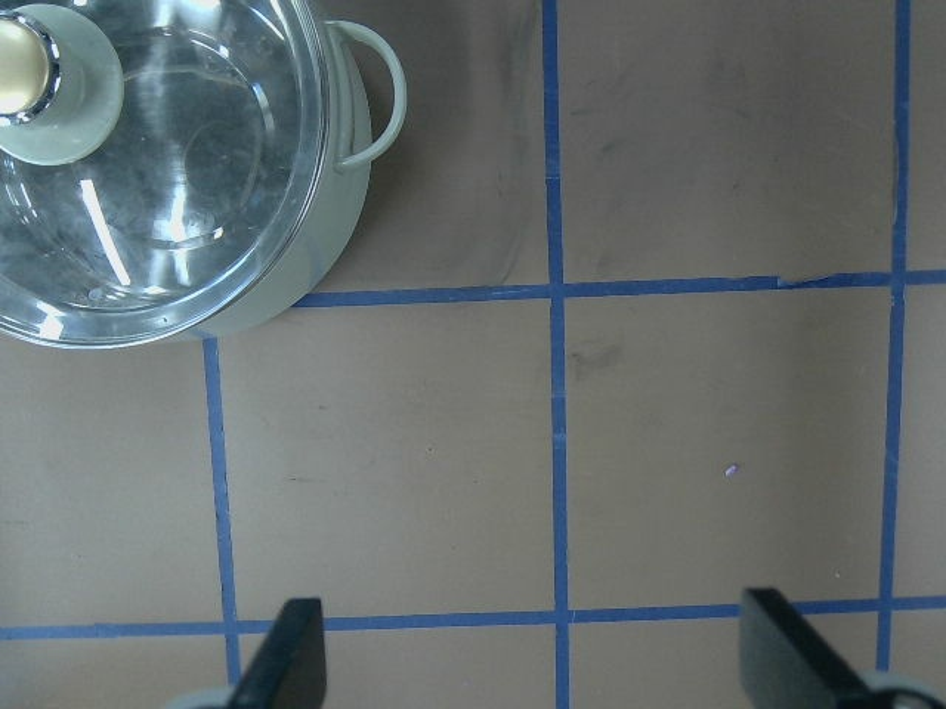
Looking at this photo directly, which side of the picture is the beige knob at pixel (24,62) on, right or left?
Left

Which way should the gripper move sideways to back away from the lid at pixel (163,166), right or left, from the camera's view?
Right

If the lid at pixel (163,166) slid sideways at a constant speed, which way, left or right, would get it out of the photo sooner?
Left

